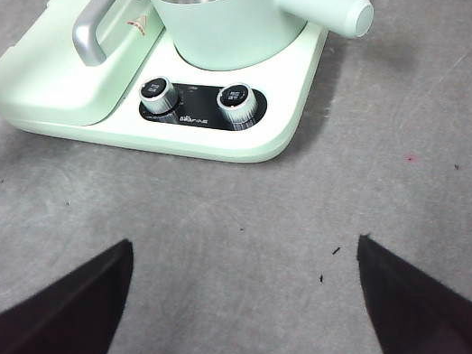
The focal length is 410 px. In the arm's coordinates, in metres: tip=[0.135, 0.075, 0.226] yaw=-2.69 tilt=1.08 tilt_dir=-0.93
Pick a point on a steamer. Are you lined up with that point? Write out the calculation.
Steamer: pixel (228, 24)
Going straight down, the gripper lands: below the picture
Gap right in the picture ≈ -0.046 m
Gap up in the picture ≈ 0.259 m
Picture right, in the arm's axes = (cos(yaw), sin(yaw)) = (cos(-2.69), sin(-2.69)) = (-0.900, -0.436)
Picture up, in the arm's axes = (-sin(yaw), cos(yaw)) = (0.436, -0.900)
Move = gap right × picture right + gap up × picture up = -0.046 × (-0.900, -0.436) + 0.259 × (0.436, -0.900) = (0.154, -0.213) m
New position = tip + move = (0.135, 0.075) + (0.154, -0.213) = (0.289, -0.138) m
Length of the move = √(0.154² + (-0.213)²) = 0.263 m
Lined up (within 0.02 m)? 0.263 ≥ 0.02, so no
